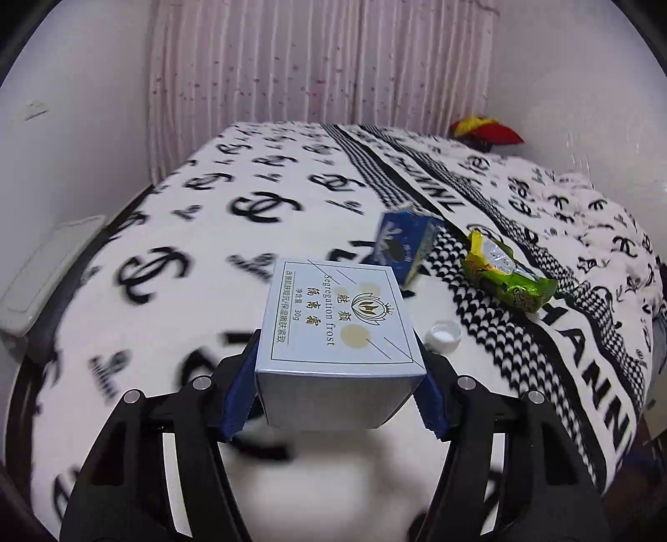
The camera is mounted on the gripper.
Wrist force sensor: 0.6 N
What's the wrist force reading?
0.6 N

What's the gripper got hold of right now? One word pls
Box

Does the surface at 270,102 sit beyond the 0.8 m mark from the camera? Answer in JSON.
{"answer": true}

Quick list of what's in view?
Bed, boxes, green packet, small white round item, curtains, gripper

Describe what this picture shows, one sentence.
A black two-fingered gripper holds a white box above a bed with a black-and-white logo-print cover, with a few small items lying on it and curtains behind.

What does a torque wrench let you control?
How tightly a fastener is turned

